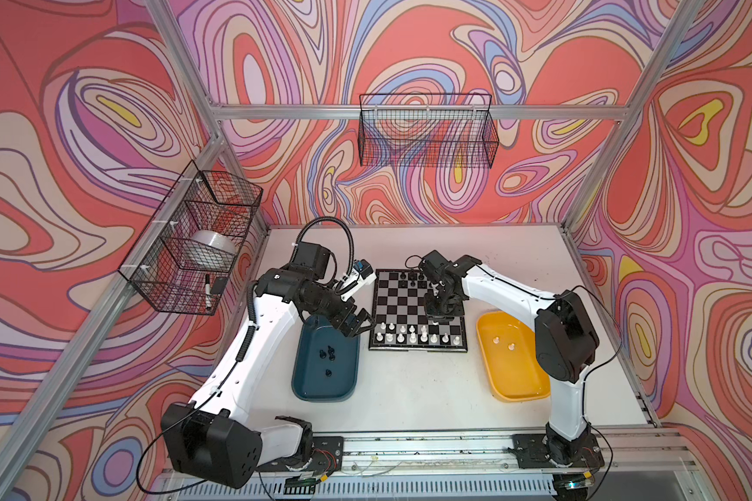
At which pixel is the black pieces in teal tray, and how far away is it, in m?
(331, 354), 0.892 m
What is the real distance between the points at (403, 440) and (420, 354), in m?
0.222
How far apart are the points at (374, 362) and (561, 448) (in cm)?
48.8
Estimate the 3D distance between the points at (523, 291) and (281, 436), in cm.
50.6
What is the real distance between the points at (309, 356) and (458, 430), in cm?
44.1
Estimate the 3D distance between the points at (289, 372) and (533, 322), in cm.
60.7
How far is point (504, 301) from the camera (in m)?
0.589
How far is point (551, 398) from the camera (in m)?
0.624
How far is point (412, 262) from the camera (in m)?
0.786
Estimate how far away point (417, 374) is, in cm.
87.5
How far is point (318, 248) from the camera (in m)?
0.614
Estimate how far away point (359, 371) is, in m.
0.893
